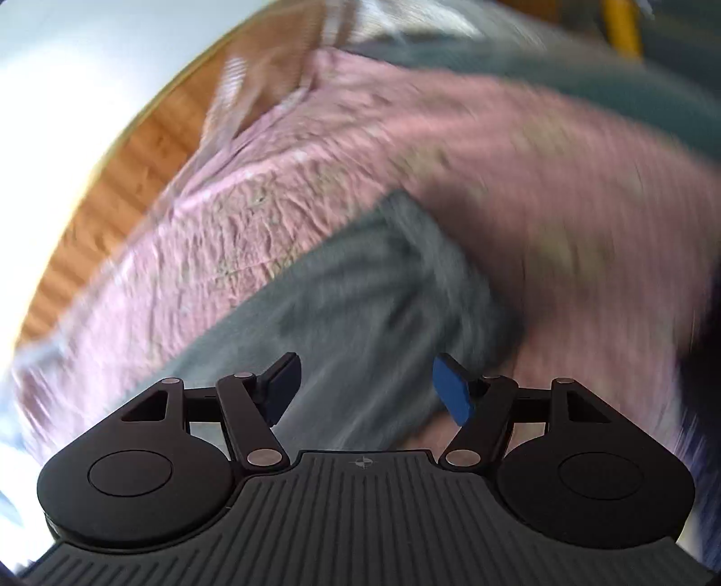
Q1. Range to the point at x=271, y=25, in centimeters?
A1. Somewhere near 54.0 centimetres.

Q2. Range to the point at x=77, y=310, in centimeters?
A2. That's 65.2 centimetres.

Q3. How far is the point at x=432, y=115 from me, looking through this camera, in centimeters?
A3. It's roughly 35.7 centimetres from the lens.

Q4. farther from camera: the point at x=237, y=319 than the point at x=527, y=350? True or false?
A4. True.

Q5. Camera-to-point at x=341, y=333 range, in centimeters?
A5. 25.6 centimetres from the camera.

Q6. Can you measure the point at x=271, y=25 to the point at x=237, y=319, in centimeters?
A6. It's about 63.5 centimetres.

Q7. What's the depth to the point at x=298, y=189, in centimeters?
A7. Around 41.3 centimetres.

